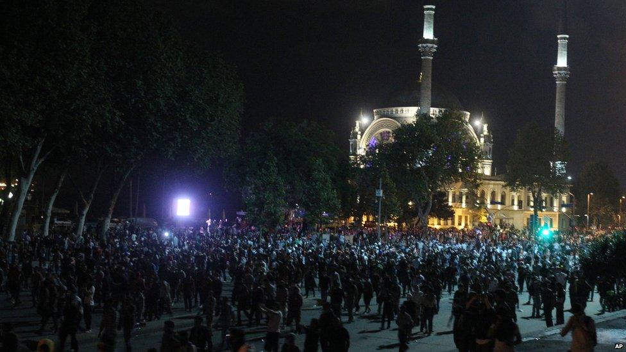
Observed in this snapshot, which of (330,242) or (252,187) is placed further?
(252,187)

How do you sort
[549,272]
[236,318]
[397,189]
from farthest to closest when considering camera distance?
[397,189]
[549,272]
[236,318]

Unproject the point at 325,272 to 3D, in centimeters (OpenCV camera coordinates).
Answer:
(40, 306, 2506)

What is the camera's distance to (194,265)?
79.6ft

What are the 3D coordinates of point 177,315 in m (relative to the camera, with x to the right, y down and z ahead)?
(-3.60, 3.69, 21.03)

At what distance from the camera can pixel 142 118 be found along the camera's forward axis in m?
37.1

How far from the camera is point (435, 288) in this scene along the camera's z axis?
21875 mm

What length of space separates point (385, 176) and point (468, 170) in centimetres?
723

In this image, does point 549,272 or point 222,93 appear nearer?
point 549,272

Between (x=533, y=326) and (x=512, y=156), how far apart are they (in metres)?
56.3

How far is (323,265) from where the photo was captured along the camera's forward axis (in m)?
26.2

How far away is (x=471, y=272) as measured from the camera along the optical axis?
24938mm

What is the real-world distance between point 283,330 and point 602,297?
10.8m

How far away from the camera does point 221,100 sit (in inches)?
1773

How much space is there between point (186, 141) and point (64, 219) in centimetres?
4014

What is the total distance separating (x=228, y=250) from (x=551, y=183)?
47.9 m

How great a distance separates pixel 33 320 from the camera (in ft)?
64.4

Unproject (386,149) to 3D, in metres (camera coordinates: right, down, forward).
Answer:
(6.31, -2.31, 68.06)

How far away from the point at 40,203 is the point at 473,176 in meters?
39.1

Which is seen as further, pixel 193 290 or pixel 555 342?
pixel 193 290

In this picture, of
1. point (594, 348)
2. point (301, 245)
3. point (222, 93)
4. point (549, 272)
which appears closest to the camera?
point (594, 348)

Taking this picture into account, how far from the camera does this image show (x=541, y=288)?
69.8 feet

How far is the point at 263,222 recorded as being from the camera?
4859cm
